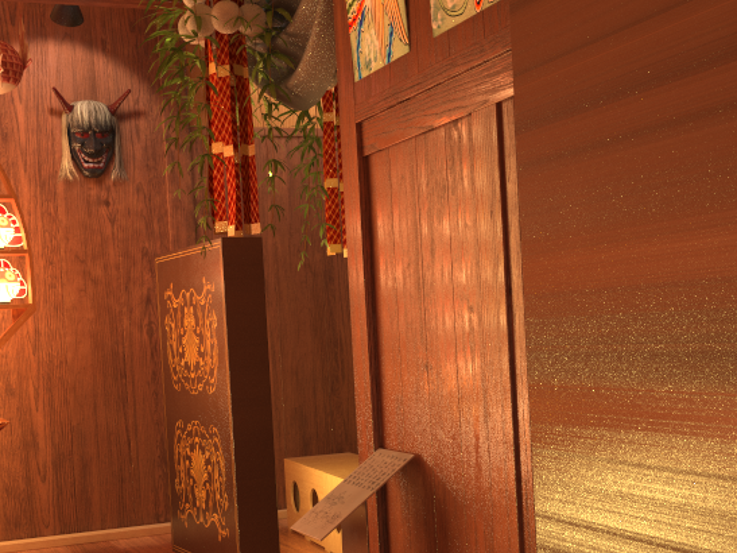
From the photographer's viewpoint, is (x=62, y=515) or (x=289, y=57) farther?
(x=62, y=515)

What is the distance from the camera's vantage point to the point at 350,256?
3.56 meters

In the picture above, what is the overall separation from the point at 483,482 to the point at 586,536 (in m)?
2.56

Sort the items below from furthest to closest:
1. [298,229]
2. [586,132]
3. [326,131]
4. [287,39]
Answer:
[298,229] > [326,131] > [287,39] > [586,132]

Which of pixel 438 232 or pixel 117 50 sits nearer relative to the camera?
pixel 438 232

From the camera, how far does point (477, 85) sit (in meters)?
2.82

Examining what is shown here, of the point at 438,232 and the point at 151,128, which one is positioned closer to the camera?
the point at 438,232

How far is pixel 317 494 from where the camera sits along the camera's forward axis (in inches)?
195

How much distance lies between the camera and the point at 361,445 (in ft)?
11.6

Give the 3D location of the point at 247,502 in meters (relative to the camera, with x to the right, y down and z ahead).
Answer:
(-0.42, 0.78, 4.10)

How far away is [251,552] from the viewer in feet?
13.4

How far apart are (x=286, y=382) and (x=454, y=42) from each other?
3263mm

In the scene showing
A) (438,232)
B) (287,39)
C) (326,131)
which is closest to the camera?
(438,232)

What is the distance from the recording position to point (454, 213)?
2.98 metres

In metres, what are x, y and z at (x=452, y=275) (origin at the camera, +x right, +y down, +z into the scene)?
(0.21, 0.00, 3.00)

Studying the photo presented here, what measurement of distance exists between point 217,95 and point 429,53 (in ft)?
4.21

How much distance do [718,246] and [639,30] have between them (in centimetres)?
7

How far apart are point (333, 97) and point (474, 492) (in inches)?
115

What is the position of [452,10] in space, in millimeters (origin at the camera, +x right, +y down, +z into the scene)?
(200, -633, 2894)

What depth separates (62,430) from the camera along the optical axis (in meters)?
5.49

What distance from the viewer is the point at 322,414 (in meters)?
5.98

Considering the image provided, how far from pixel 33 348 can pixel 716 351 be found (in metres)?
5.42

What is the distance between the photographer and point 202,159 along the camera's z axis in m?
4.15
